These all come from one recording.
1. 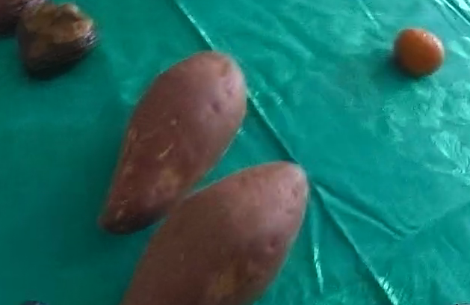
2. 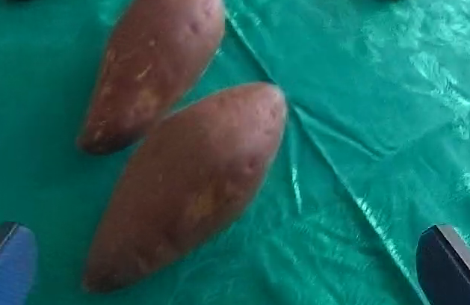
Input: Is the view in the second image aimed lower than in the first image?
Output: Yes
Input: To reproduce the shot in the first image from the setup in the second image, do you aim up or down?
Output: Up
